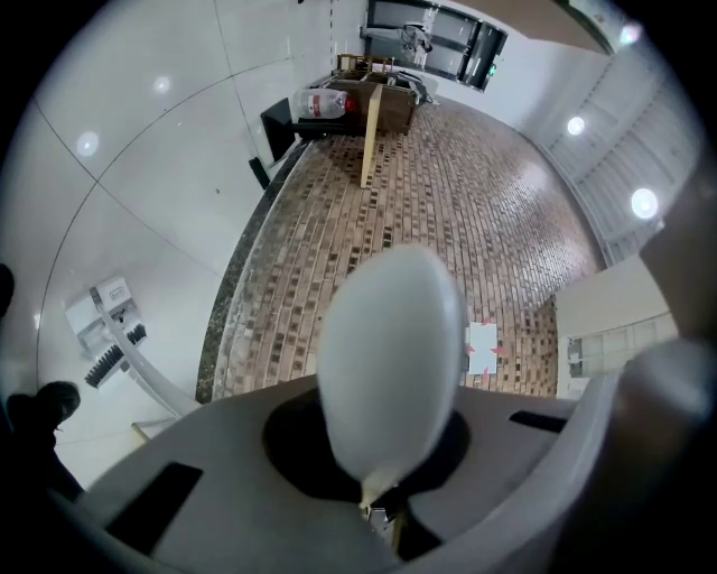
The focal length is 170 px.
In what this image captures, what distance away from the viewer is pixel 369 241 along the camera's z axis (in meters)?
0.987

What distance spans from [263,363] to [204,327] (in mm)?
406

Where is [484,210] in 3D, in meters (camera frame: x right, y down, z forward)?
(1.072, -0.638, 1.194)

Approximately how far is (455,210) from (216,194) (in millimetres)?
1555

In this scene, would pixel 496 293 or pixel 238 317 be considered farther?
pixel 496 293

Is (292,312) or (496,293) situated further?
(496,293)

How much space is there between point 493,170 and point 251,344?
282.4cm

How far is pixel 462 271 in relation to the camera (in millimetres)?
969

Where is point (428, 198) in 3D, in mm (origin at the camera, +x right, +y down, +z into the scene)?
(523, -651, 1159)

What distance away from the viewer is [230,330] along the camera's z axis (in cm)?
76.0

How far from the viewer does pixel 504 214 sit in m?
1.215

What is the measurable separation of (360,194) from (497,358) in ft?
4.567

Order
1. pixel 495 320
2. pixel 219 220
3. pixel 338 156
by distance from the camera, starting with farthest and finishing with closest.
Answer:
pixel 338 156 > pixel 495 320 > pixel 219 220

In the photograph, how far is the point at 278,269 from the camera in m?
0.889

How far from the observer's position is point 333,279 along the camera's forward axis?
0.893m

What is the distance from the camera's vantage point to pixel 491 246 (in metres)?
1.065

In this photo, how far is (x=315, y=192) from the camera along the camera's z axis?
3.598 ft

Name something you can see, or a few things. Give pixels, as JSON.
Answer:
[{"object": "white rounded handle", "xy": [391, 360]}]
